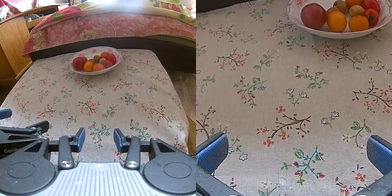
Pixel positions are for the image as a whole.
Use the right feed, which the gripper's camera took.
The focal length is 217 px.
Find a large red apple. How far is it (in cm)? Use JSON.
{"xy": [313, 16], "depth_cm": 32.1}
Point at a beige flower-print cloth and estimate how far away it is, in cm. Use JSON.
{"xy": [300, 77], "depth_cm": 29.0}
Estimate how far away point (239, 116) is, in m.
0.25
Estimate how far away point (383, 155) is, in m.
0.11
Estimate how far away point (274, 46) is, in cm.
34.0
